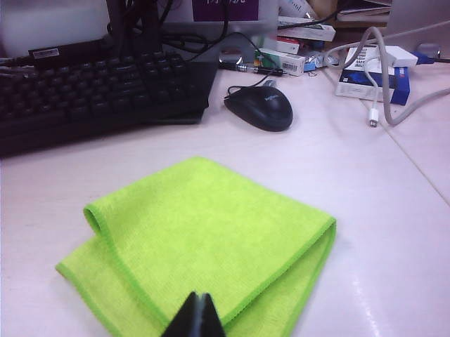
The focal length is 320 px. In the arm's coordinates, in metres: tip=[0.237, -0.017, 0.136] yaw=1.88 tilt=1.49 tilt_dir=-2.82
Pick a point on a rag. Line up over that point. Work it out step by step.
Rag: pixel (204, 241)
Where the gripper would land: below the picture
Gap right in the picture: about -0.018 m
Gap up in the picture: about 0.115 m
Picture right, in the arm's axes = (cos(yaw), sin(yaw)) = (cos(1.88), sin(1.88)) = (-0.304, 0.953)
Picture up, in the arm's axes = (-sin(yaw), cos(yaw)) = (-0.953, -0.304)
Move = gap right * picture right + gap up * picture up = -0.018 * (-0.304, 0.953) + 0.115 * (-0.953, -0.304) = (-0.104, -0.052) m
Target = tip + move = (0.237, -0.017) + (-0.104, -0.052) = (0.133, -0.069) m
Distance to move = sqrt((-0.104)^2 + (-0.052)^2) = 0.116 m
Lined up before the move (within 0.02 m)? 0.116 >= 0.02, so no
